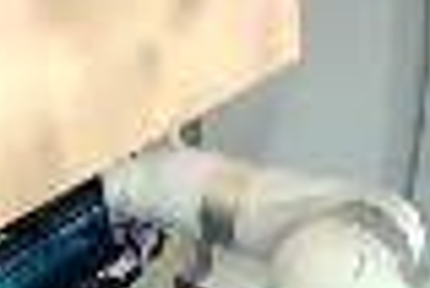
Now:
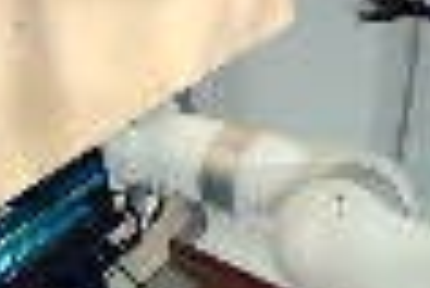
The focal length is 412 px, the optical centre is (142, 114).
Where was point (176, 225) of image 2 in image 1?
[179, 263]
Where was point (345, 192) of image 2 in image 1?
[346, 233]
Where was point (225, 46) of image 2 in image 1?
[229, 82]
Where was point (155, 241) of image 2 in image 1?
[156, 279]
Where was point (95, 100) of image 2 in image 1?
[95, 133]
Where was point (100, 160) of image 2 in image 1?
[99, 191]
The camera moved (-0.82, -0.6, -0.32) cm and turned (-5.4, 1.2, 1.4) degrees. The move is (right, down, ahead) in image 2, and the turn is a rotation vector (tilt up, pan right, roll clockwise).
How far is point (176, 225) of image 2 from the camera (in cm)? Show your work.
In image 1: (179, 263)
Lens distortion: too large to triangulate
Depth ≈ 181.2 cm
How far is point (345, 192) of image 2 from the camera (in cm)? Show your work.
In image 1: (346, 233)
Lens distortion: too large to triangulate
Depth ≈ 31.0 cm
